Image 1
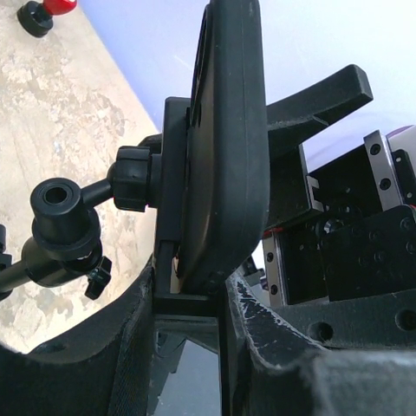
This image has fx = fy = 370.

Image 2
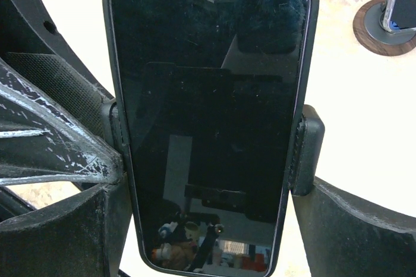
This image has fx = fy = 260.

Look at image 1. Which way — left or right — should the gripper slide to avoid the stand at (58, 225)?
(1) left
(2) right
2
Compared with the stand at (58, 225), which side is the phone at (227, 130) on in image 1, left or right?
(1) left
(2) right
2
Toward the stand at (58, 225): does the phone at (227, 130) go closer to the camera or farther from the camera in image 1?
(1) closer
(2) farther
2
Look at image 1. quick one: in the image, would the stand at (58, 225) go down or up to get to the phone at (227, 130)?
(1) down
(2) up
2
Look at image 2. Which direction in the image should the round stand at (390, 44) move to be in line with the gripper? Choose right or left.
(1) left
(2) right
1
